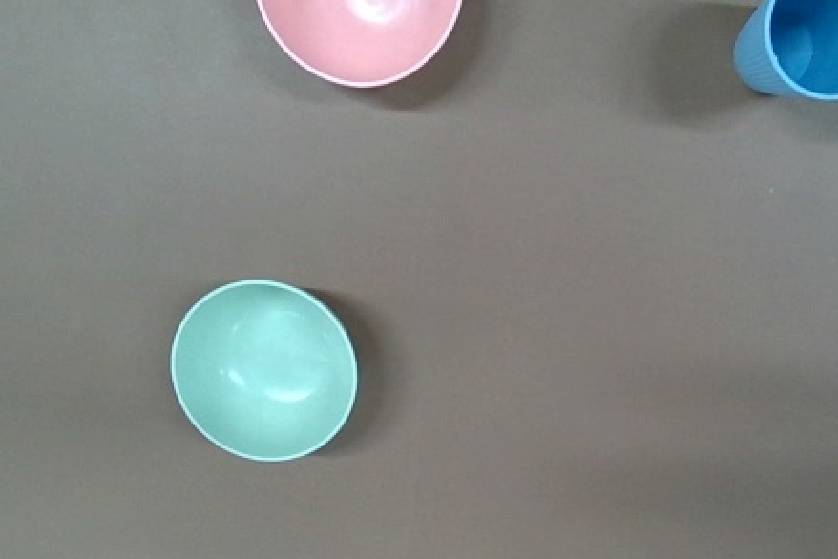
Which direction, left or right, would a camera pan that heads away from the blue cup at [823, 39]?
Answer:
left
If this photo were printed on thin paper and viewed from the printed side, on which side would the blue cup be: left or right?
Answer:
right
